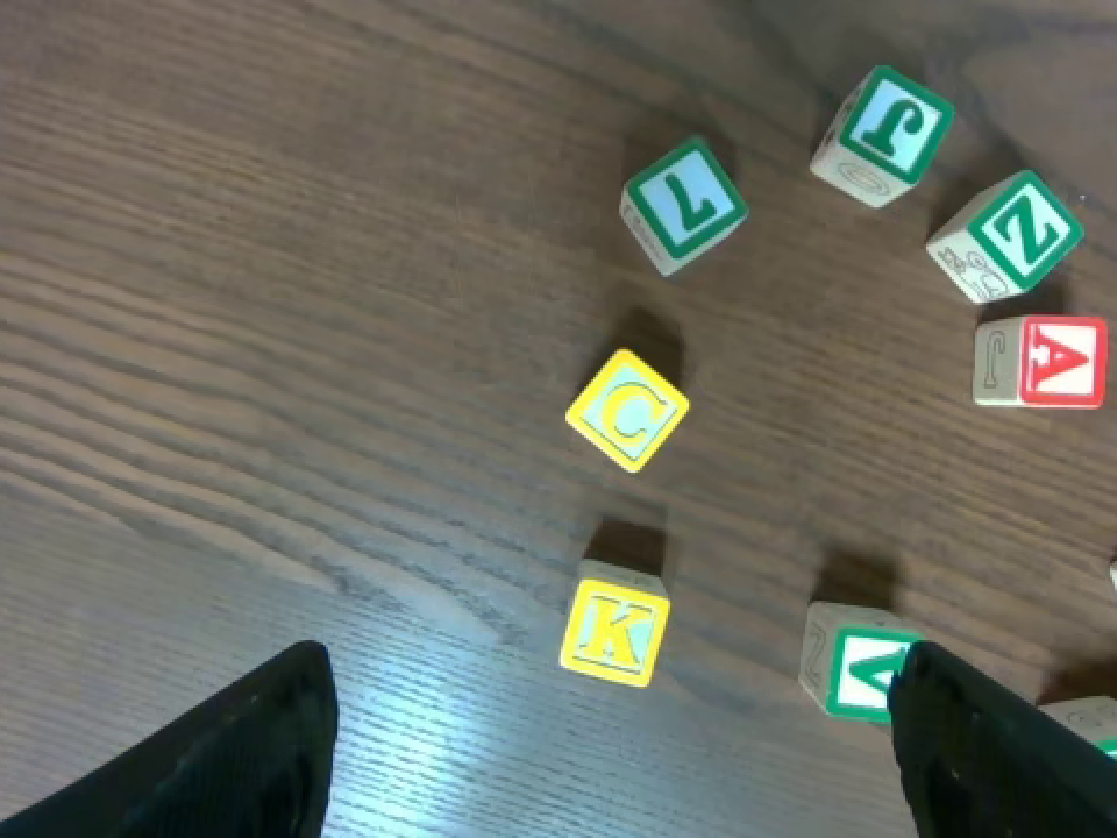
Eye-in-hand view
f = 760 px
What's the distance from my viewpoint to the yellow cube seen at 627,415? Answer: I'd estimate 0.242 m.
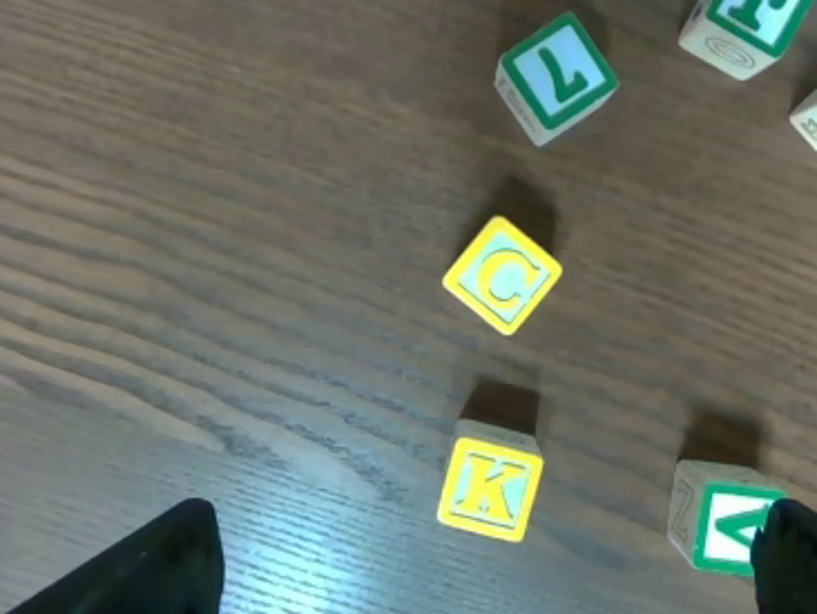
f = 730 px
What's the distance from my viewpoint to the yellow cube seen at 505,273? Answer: I'd estimate 0.241 m.
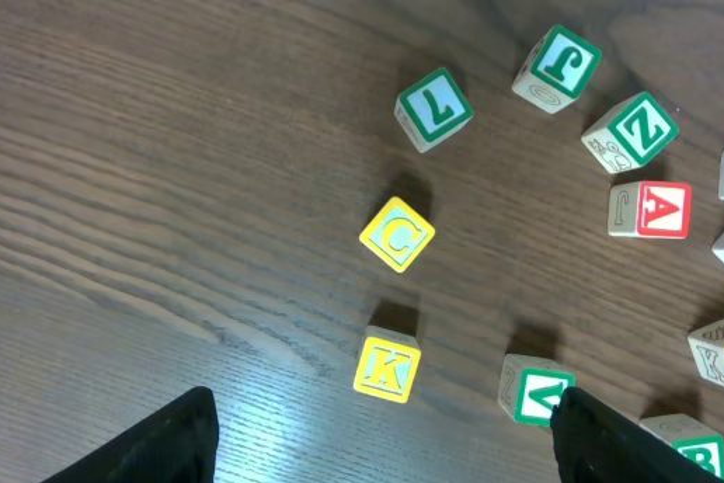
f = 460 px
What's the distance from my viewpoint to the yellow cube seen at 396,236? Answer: I'd estimate 0.239 m.
